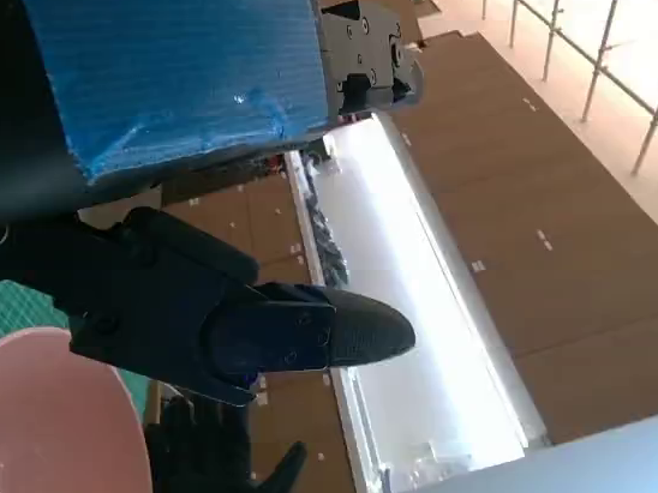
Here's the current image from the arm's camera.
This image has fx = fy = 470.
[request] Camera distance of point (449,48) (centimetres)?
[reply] About 303.9 centimetres.
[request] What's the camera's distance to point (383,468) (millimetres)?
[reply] About 1808 millimetres.
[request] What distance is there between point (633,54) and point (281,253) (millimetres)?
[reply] About 2305 millimetres.
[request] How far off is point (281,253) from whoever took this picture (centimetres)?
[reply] About 230.6 centimetres.
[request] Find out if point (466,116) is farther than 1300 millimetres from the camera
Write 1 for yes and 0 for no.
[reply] 1
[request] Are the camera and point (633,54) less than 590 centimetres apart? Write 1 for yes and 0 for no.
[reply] 1
